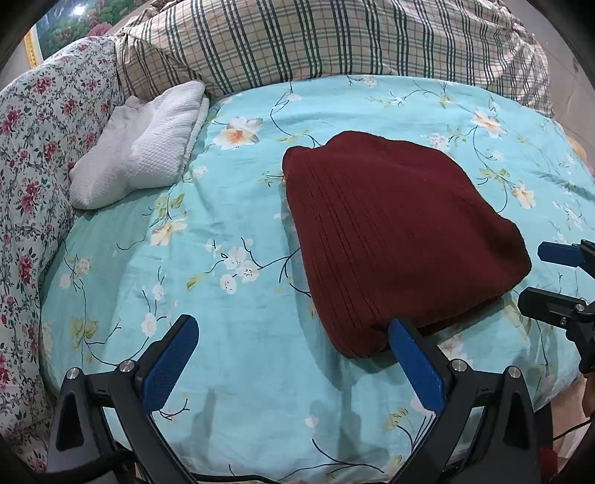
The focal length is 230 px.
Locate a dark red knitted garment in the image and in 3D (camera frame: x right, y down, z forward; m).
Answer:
[394,231], at (0.077, -0.015, 0.163)

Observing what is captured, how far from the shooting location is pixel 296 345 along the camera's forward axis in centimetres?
19.1

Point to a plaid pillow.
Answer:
(316, 41)

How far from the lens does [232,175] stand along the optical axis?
34.3cm

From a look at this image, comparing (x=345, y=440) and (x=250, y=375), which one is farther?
(x=250, y=375)

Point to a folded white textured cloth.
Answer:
[144, 148]

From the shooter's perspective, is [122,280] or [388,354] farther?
[122,280]

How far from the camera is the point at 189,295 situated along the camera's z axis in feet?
0.77

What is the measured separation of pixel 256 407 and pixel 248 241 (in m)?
0.18

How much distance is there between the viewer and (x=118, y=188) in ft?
1.14

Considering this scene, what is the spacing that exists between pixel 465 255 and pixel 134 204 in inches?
19.78

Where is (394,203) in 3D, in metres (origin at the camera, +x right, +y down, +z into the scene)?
(0.085, -0.040, 0.178)

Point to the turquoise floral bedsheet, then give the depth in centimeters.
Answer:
(238,208), 29.8 centimeters

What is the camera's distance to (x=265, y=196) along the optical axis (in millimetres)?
305

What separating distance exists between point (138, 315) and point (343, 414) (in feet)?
0.81

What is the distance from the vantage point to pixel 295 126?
0.40m

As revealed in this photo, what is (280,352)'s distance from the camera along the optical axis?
189 mm

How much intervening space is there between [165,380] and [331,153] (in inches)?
9.69

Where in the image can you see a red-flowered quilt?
[40,142]

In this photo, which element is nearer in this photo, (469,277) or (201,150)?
(469,277)

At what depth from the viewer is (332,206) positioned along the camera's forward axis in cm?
18.5

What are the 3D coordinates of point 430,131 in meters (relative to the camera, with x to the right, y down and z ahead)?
(0.281, -0.244, 0.364)
